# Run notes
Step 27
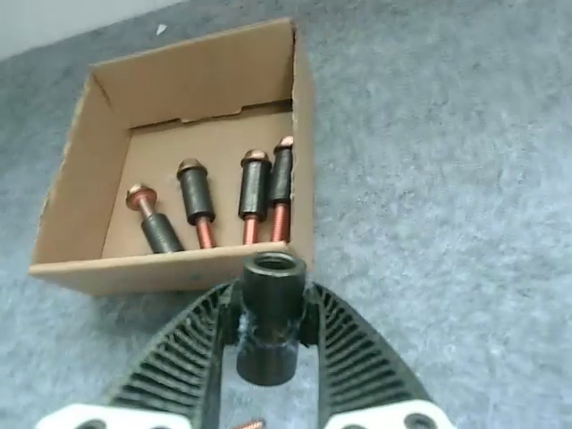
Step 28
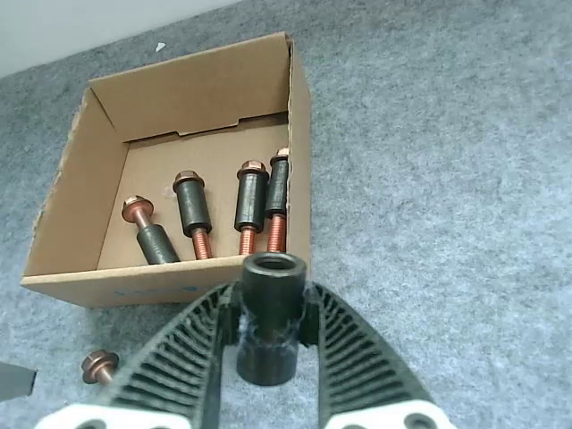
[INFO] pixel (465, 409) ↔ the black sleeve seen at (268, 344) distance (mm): 121
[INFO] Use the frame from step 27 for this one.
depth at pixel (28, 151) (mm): 353
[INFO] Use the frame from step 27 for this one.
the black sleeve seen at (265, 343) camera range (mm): 105
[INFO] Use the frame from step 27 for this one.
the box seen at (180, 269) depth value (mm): 213
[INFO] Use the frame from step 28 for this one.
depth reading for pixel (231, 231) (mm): 257
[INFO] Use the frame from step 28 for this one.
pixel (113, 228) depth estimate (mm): 287
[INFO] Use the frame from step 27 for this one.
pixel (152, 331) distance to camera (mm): 244
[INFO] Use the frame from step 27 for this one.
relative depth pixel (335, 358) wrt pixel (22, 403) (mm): -156
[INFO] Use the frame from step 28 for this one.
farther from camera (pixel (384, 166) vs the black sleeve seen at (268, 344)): pixel (384, 166)
